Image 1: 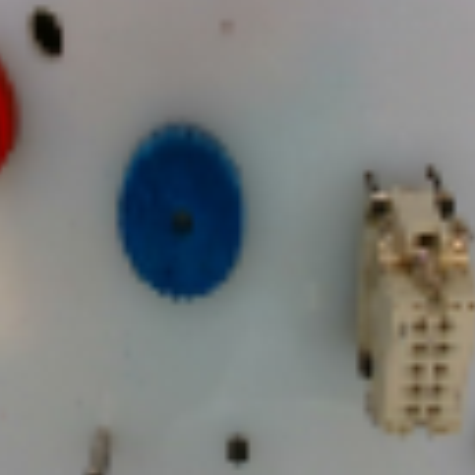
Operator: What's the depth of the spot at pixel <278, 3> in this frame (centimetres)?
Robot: 26 centimetres
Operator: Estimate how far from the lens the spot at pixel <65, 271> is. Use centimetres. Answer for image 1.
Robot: 32 centimetres
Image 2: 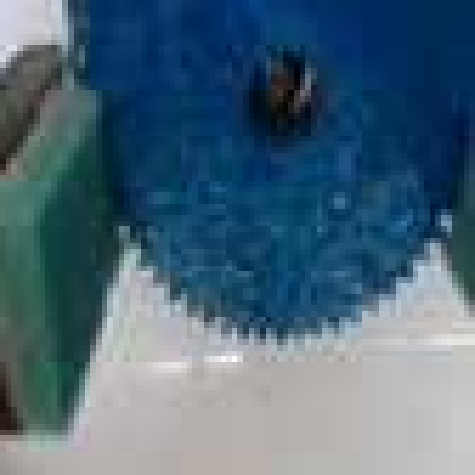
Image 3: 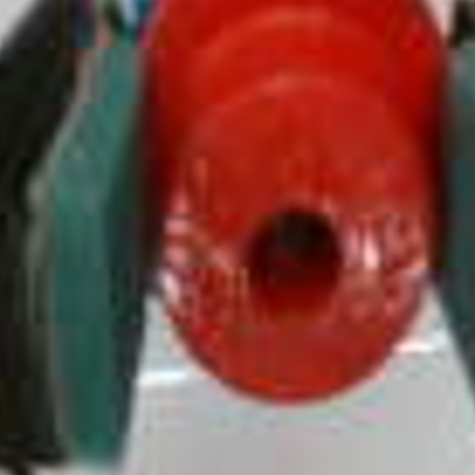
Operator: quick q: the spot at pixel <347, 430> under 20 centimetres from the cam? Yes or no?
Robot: no
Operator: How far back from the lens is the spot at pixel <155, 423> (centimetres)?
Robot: 33 centimetres
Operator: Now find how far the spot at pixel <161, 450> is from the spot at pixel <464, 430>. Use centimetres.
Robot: 20 centimetres
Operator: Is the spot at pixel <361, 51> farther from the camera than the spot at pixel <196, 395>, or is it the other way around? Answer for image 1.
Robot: the spot at pixel <196, 395>
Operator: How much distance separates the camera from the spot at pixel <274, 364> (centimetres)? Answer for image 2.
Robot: 31 centimetres
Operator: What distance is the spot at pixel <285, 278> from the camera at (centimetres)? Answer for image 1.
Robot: 31 centimetres
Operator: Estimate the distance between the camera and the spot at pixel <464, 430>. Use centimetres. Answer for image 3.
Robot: 32 centimetres
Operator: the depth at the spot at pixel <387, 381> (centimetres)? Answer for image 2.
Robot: 31 centimetres
